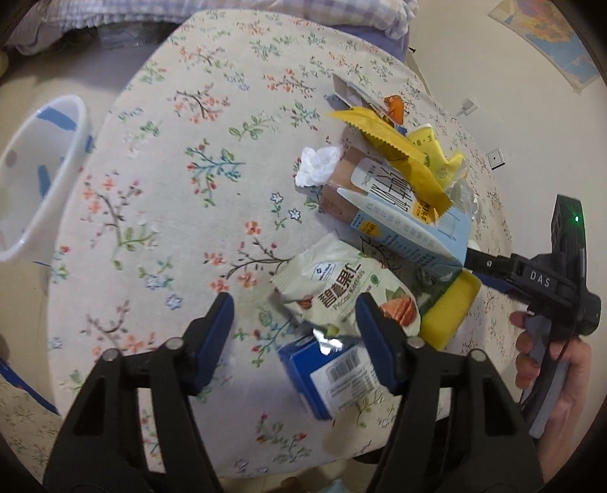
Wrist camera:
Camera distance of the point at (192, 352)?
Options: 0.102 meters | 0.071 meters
0.071 meters
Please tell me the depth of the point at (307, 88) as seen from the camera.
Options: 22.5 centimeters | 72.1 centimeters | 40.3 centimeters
22.5 centimeters
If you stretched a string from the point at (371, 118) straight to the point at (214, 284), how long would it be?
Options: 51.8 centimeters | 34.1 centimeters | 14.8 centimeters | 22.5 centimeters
14.8 centimeters
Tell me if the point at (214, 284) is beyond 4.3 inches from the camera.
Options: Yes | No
Yes
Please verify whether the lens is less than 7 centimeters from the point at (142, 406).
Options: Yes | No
No
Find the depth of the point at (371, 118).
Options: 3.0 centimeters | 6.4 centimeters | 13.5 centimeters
13.5 centimeters
